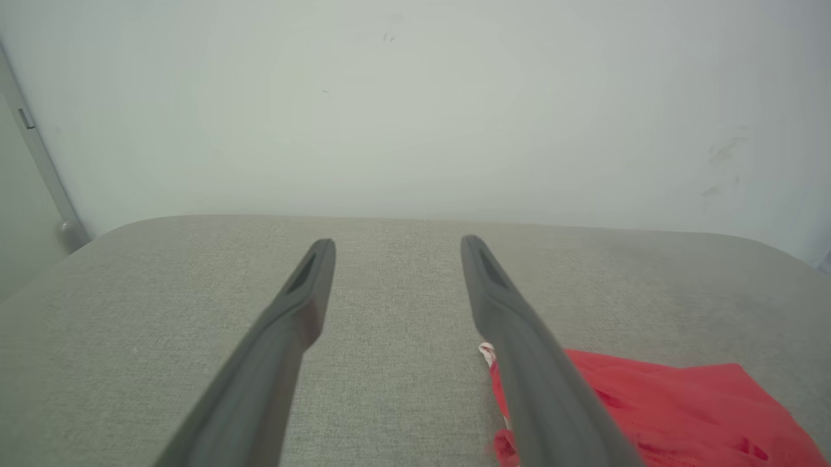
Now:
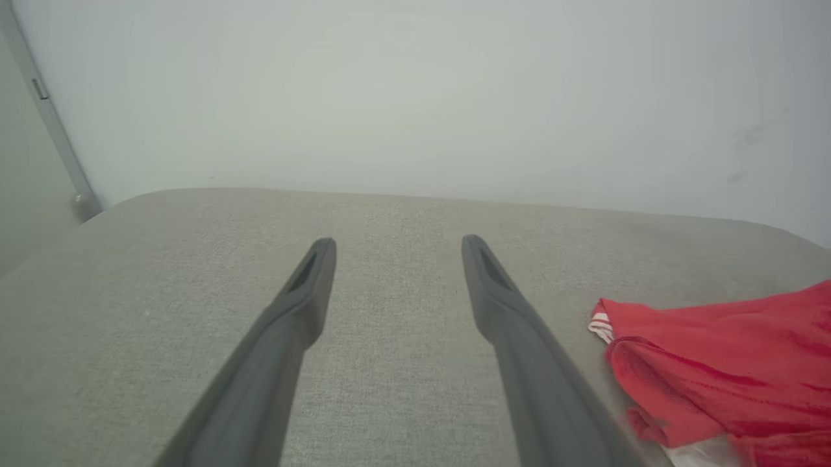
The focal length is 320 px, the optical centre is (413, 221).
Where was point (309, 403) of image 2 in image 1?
[297, 439]
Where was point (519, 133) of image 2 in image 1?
[502, 154]
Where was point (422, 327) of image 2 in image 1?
[408, 356]
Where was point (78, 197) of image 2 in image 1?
[63, 225]
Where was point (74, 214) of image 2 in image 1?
[60, 243]
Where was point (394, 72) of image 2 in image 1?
[379, 99]
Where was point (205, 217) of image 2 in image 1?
[193, 248]
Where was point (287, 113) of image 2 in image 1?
[275, 139]
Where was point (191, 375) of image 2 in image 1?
[180, 414]
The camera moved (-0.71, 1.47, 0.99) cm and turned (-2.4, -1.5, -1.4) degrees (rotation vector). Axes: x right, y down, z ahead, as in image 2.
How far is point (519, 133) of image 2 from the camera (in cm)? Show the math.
In image 1: (502, 154)
Lens distortion: small
With the camera's turn undone = (502, 154) rotated by (2.4, 1.5, 1.4) degrees = (514, 142)
Parallax in y = 142 - 133 = 9 px, too small to triangulate
Depth ≈ 62.6 cm
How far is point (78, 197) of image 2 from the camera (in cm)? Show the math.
In image 1: (63, 225)
Lens distortion: too large to triangulate
Depth ≈ 66.4 cm
